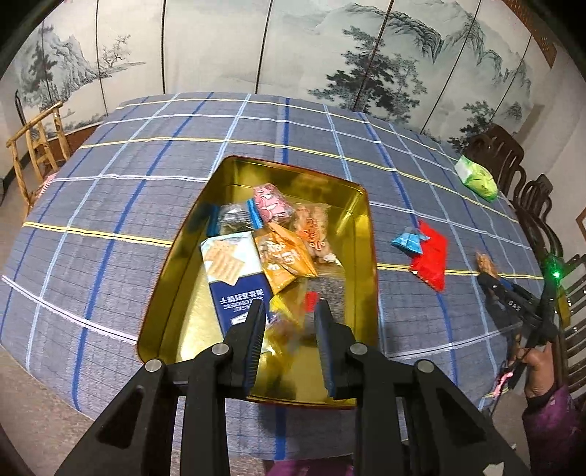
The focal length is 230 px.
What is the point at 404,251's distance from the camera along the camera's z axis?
0.28 metres

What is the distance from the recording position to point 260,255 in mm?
215

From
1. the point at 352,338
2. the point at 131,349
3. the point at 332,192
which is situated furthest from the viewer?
the point at 332,192

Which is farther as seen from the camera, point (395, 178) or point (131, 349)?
point (395, 178)

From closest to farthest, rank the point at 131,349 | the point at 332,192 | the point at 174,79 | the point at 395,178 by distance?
1. the point at 131,349
2. the point at 332,192
3. the point at 395,178
4. the point at 174,79

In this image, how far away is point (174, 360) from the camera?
0.16 m

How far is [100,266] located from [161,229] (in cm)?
8.9

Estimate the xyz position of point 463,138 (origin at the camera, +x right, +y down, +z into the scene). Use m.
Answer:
(1.161, -0.745, 1.056)

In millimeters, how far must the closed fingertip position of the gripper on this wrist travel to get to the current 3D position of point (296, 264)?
64

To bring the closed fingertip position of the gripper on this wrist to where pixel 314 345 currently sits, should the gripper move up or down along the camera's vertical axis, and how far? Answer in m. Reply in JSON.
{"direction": "down", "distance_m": 0.053}

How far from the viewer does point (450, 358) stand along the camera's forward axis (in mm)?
202

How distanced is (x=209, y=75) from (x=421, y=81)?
42.26 inches

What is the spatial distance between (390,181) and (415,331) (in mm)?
266

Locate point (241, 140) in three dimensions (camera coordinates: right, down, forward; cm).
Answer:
(-8.6, -18.8, 35.2)

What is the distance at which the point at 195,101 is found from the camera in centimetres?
43.8

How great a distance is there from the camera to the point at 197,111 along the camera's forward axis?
40.3 centimetres

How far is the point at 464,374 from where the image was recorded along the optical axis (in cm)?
19.2

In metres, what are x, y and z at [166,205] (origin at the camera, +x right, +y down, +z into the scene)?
(-0.158, -0.055, 0.250)

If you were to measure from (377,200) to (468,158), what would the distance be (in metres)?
1.41

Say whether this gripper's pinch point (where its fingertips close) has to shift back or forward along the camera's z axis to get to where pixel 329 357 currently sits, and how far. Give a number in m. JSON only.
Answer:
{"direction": "back", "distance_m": 0.053}

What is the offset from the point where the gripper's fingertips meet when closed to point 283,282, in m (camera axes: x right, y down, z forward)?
(-0.008, -0.004, 0.074)

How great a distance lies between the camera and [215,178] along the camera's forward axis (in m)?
0.23

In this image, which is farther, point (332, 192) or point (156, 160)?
point (156, 160)

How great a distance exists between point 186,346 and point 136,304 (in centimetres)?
6.8

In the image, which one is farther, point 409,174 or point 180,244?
point 409,174

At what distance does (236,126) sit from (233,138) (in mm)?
47

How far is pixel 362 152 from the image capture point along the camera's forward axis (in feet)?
1.33
